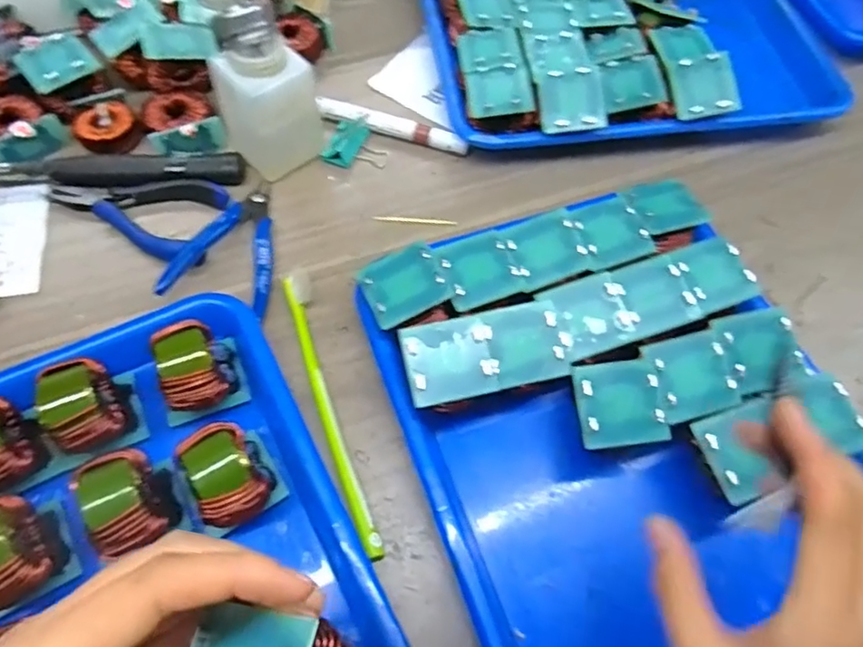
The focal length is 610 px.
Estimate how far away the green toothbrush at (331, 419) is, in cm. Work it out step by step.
Opposite edges: (287, 276), (374, 560)
Real size across the view: about 18.0 cm
Size in the image = sqrt((374 - 287)^2 + (560 - 276)^2) = 297 px
Distance = focal length * real size / size in the image = 610 * 18.0 / 297 = 37.0 cm
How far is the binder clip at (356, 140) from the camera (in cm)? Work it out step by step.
Opposite edges: (321, 153), (387, 153)
Real size across the view: about 5.1 cm
Size in the image = 387 - 321 = 66 px
Distance = focal length * real size / size in the image = 610 * 5.1 / 66 = 47.1 cm
